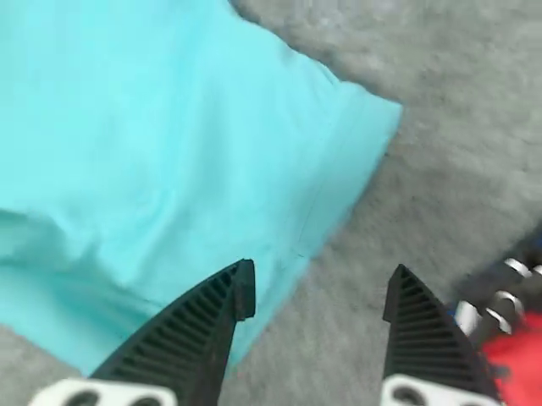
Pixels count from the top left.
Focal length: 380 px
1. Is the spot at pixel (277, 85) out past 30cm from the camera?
No.
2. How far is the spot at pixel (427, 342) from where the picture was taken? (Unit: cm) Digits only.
8.9
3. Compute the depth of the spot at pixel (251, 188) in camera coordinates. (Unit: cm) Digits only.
19.4
